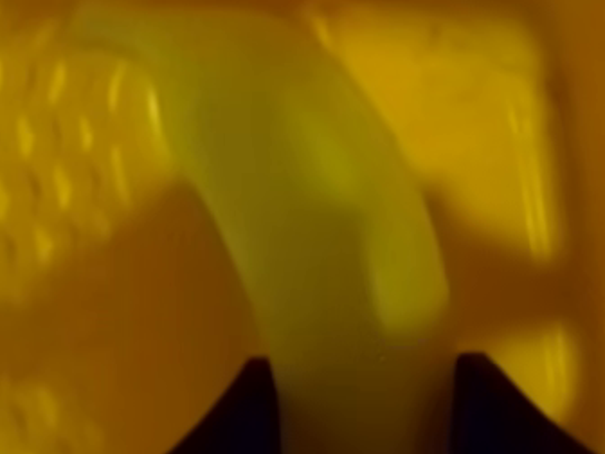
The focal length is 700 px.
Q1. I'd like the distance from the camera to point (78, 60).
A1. 192 mm

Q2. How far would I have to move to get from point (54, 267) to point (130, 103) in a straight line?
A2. 53 mm

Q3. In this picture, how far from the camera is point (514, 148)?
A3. 193 mm

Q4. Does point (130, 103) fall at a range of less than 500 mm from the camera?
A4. yes

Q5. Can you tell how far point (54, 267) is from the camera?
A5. 196 mm

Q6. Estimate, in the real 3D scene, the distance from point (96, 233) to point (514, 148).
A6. 124 mm

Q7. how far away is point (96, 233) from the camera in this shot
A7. 200 mm

